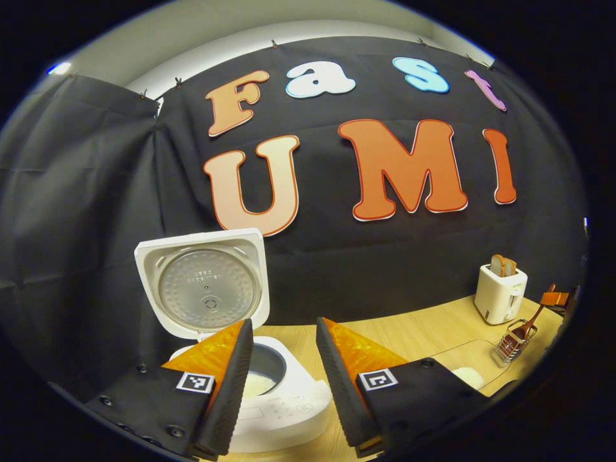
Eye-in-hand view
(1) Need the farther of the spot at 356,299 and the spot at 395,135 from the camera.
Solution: spot at 356,299
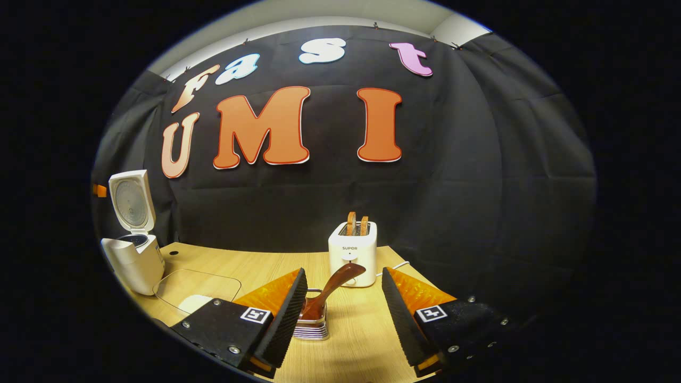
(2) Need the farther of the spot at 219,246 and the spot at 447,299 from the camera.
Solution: spot at 219,246
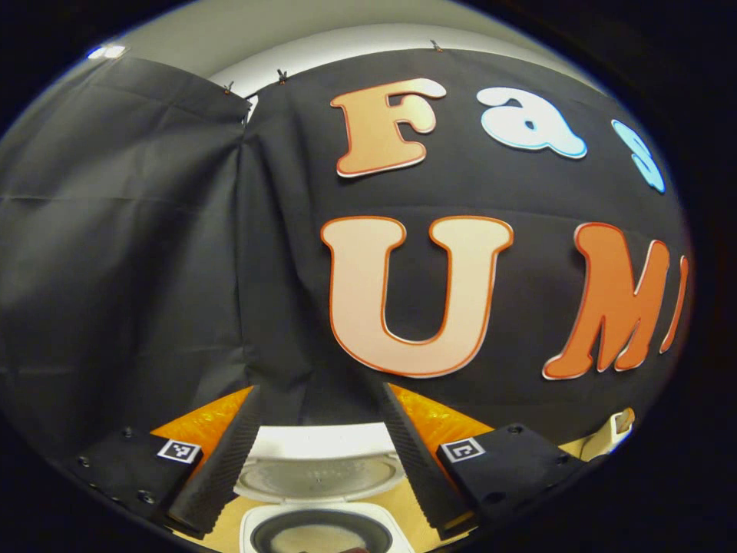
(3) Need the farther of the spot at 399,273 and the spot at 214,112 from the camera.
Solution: spot at 214,112
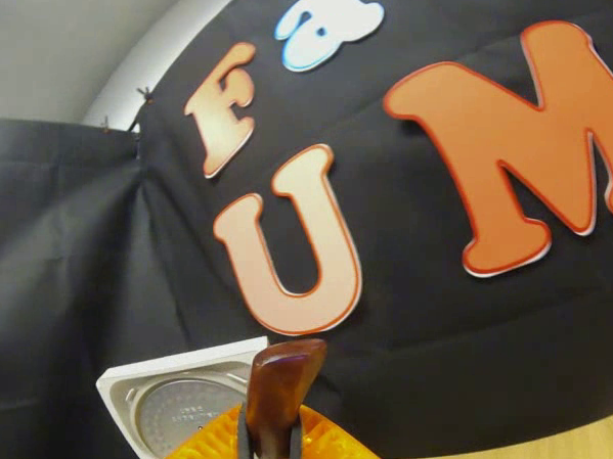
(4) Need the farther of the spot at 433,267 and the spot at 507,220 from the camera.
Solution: spot at 433,267
